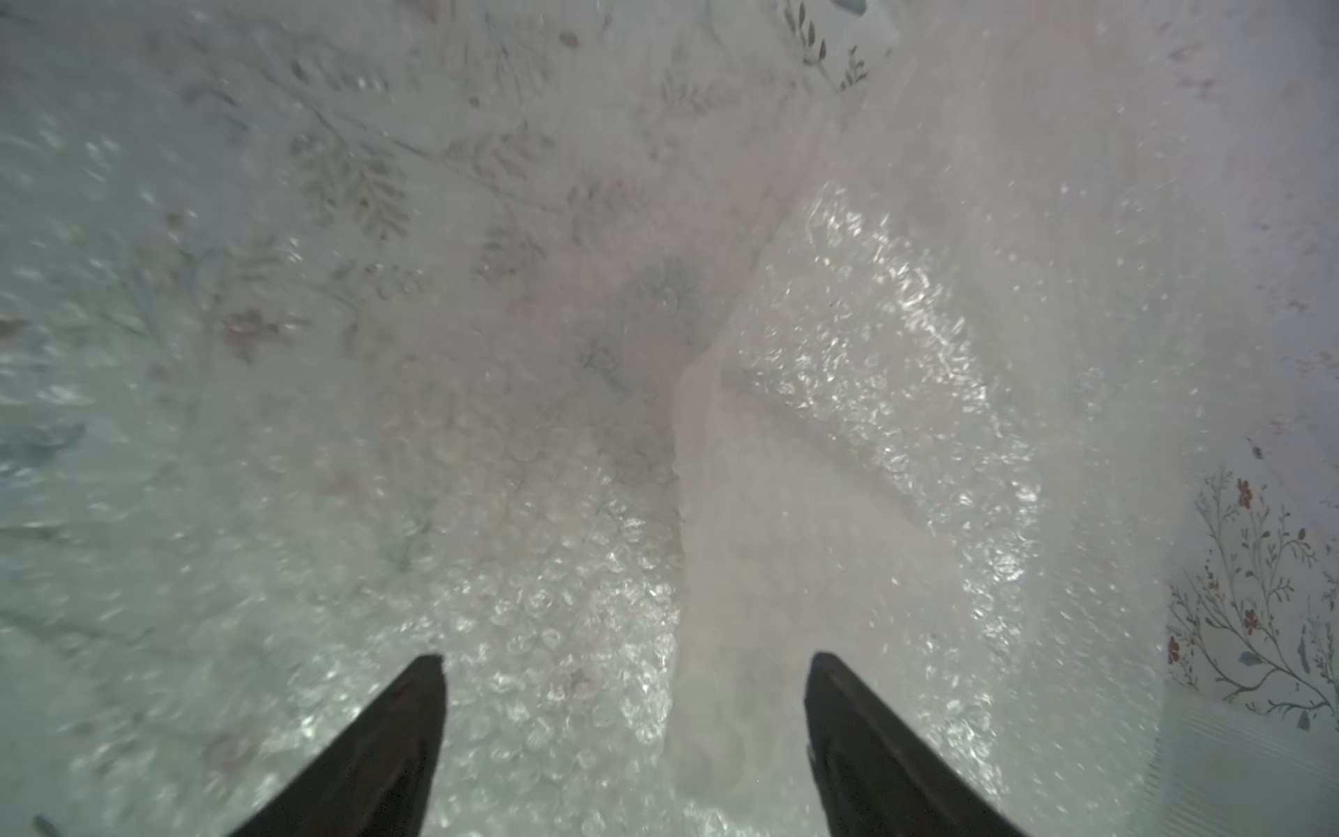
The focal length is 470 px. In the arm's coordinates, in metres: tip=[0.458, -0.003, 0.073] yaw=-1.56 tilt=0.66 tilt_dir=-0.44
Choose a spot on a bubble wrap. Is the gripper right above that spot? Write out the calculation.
Bubble wrap: at (973, 381)
Where the gripper would land: (583, 600)
Gap right in the picture ≈ 0.175 m
Gap up in the picture ≈ 0.076 m
Picture right, in the arm's axes = (cos(yaw), sin(yaw)) = (cos(-1.56), sin(-1.56)) = (0.011, -1.000)
Picture up, in the arm's axes = (-sin(yaw), cos(yaw)) = (1.000, 0.011)
Move = gap right × picture right + gap up × picture up = 0.175 × (0.011, -1.000) + 0.076 × (1.000, 0.011) = (0.078, -0.174) m
Target = tip + move = (0.458, -0.003) + (0.078, -0.174) = (0.536, -0.177) m
Length of the move = √(0.078² + (-0.174)²) = 0.191 m
Lined up (within 0.02 m)? 0.191 ≥ 0.02, so no
